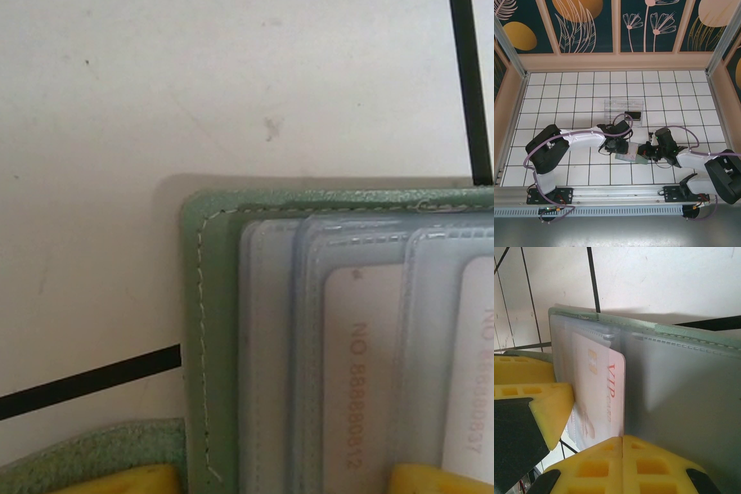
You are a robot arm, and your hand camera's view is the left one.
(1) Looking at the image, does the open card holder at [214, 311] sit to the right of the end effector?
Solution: no
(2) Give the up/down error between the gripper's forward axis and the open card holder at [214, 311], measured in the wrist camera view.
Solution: up: 0.034 meters
